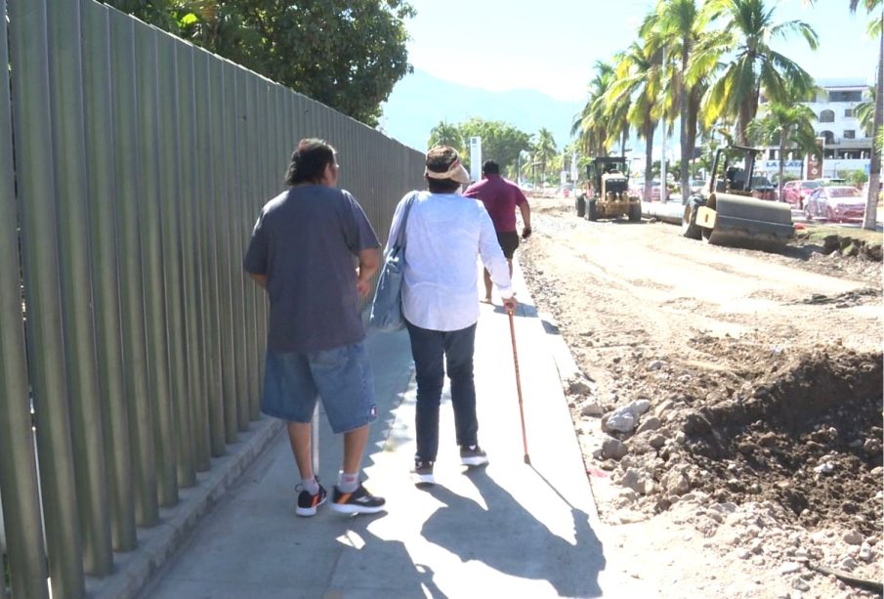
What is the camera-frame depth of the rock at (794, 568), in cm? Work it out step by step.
Opposite edges: (777, 570), (807, 566)
True size across the view ~ 12.7 cm
Size in pixels = sqrt((807 - 777)**2 + (570 - 566)**2) = 30 px
Focal length ~ 940 px
Depth = focal length * true size / size in pixels = 940 * 12.7 / 30 = 397.9 cm
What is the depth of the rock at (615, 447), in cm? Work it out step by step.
Opposite edges: (600, 448), (627, 448)
True size across the view ~ 16.9 cm
Size in pixels = 627 - 600 = 27 px
Depth = focal length * true size / size in pixels = 940 * 16.9 / 27 = 588.4 cm
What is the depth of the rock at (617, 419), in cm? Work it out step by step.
Opposite edges: (602, 420), (637, 420)
True size across the view ~ 23.9 cm
Size in pixels = 637 - 602 = 35 px
Depth = focal length * true size / size in pixels = 940 * 23.9 / 35 = 641.9 cm
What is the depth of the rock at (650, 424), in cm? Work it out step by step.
Opposite edges: (636, 428), (662, 424)
True size across the view ~ 17.4 cm
Size in pixels = sqrt((662 - 636)**2 + (428 - 424)**2) = 26 px
Depth = focal length * true size / size in pixels = 940 * 17.4 / 26 = 629.1 cm
